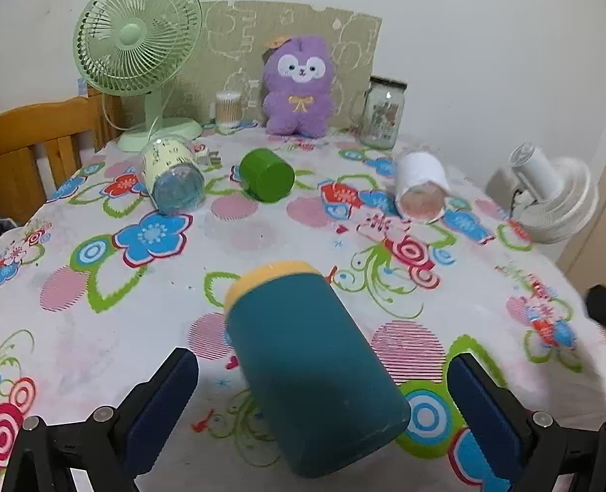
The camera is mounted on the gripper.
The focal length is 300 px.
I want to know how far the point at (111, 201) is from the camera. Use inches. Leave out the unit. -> 12.7
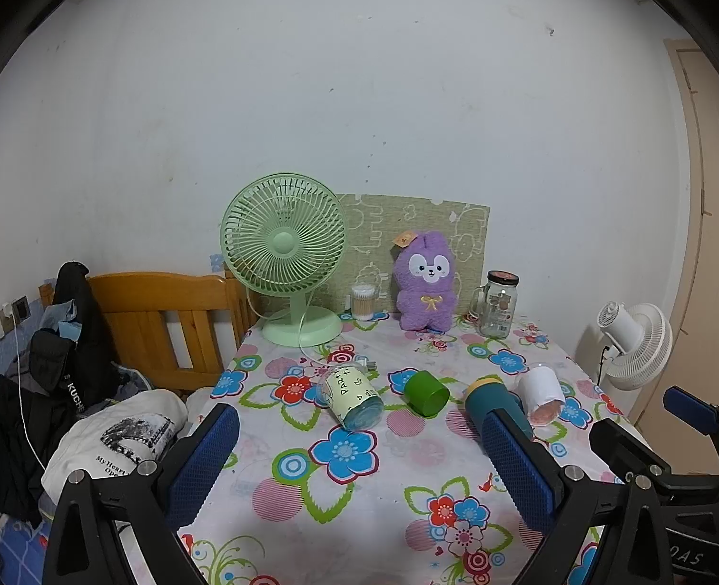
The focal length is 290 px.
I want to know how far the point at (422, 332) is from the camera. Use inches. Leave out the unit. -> 24.8
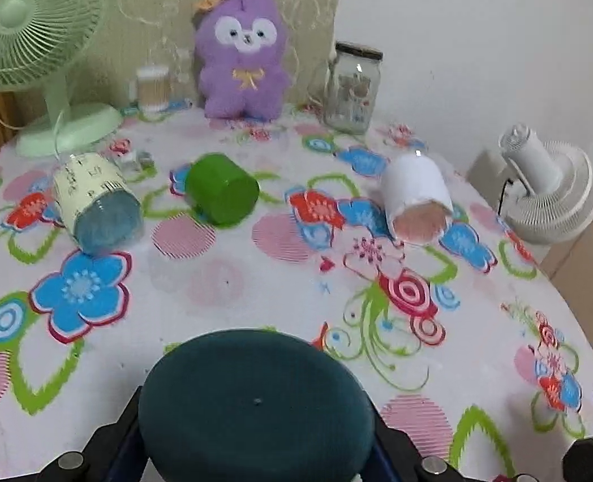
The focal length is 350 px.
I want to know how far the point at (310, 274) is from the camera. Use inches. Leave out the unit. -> 10.7
